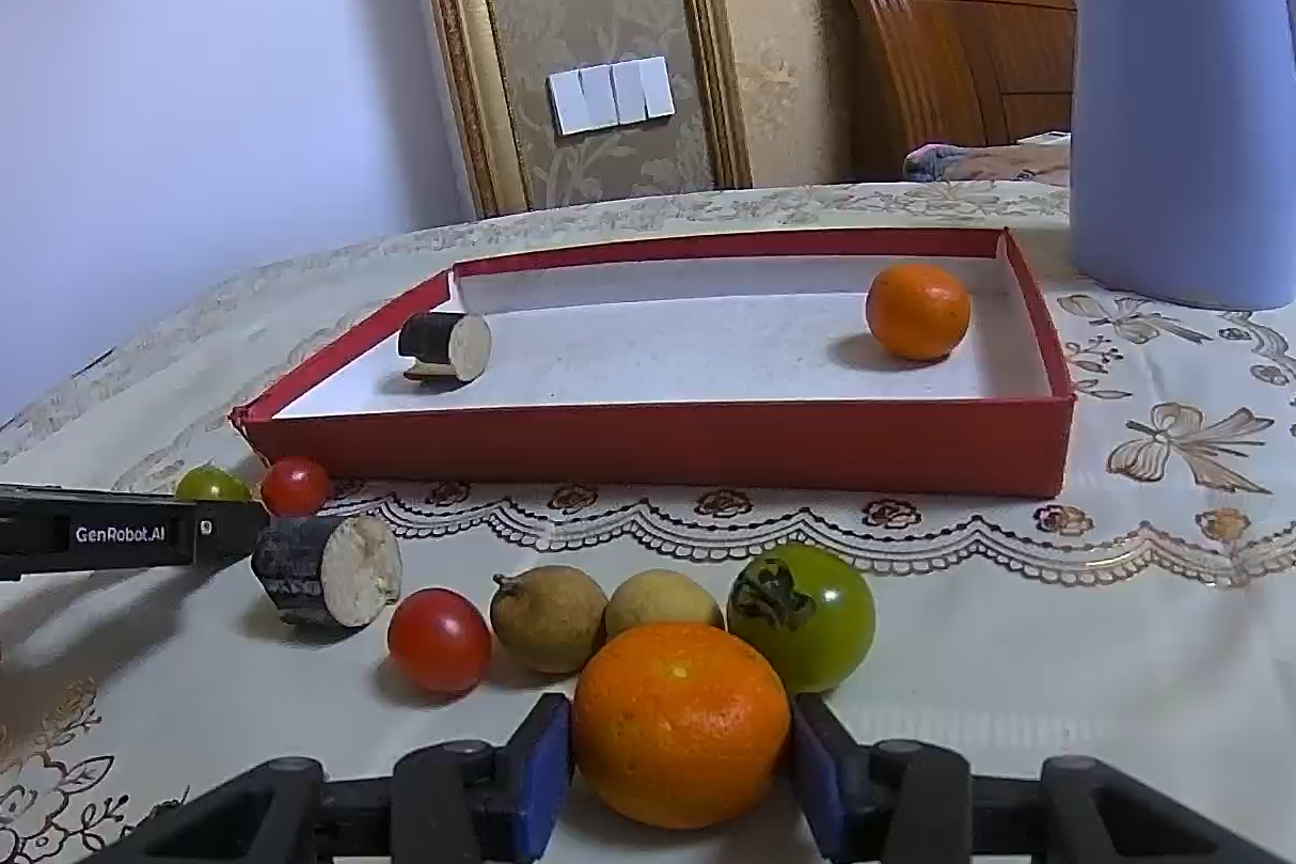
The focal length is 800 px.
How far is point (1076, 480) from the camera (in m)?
0.236
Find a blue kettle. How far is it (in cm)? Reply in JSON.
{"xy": [1197, 181], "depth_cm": 32.0}
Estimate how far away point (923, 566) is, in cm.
21.4
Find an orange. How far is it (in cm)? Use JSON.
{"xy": [681, 716], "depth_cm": 12.5}
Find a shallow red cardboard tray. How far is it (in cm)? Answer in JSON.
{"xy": [681, 359], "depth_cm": 35.3}
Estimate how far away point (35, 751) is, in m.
0.191
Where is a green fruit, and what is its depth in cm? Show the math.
Pixel: (800, 605)
Endpoints: (754, 560), (857, 665)
Apparent span = √((857 − 754)² + (665 − 560)²) = 147 px
Physical span ≈ 3.2 cm
Distance from the camera = focal length × physical span / apparent span = 800 × 3.2 / 147 = 17.4 cm
